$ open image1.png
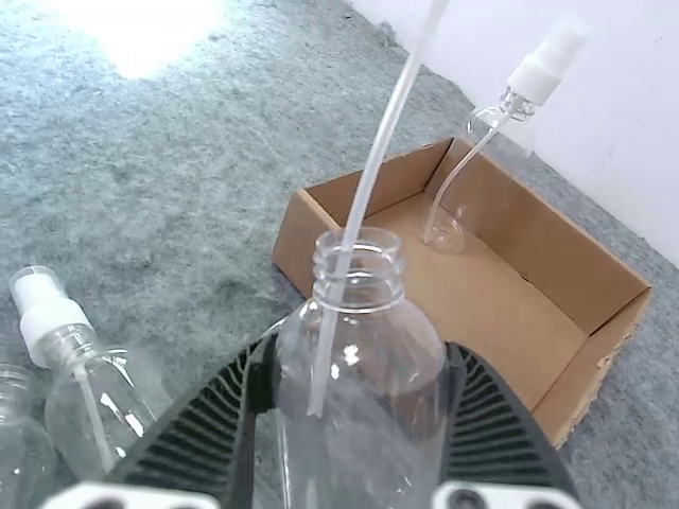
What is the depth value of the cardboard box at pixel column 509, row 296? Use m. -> 0.288
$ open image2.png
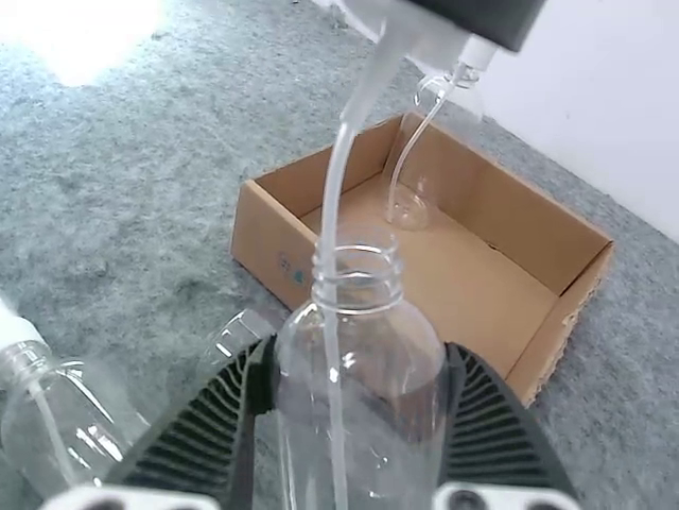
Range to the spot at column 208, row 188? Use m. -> 0.274
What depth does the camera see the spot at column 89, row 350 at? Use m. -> 0.200
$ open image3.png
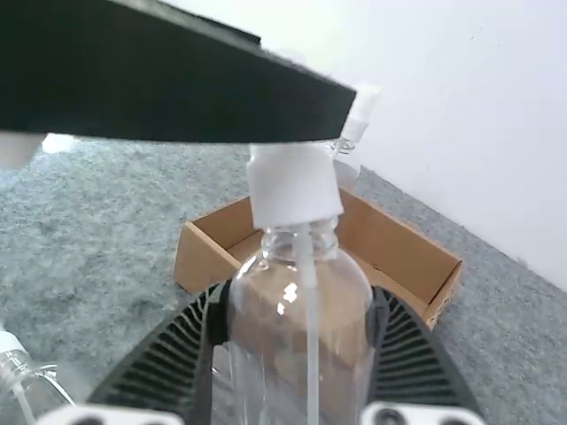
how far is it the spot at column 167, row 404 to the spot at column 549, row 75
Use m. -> 0.438
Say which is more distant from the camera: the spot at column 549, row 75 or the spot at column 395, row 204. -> spot at column 395, row 204
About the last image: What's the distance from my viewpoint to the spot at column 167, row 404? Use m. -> 0.082
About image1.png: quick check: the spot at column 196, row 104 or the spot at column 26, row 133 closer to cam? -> spot at column 26, row 133
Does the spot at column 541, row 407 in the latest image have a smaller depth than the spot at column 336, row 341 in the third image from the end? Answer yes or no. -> No.
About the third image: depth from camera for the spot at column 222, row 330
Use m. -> 0.119
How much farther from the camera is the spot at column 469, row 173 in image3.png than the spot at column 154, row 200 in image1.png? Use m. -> 0.204
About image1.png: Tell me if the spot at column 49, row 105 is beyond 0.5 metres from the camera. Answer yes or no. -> No.
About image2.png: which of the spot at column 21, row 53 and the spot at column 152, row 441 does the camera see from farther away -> spot at column 21, row 53
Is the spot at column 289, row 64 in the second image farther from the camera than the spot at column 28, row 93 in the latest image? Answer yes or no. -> Yes.
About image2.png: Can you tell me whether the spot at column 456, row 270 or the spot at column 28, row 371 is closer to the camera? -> spot at column 28, row 371
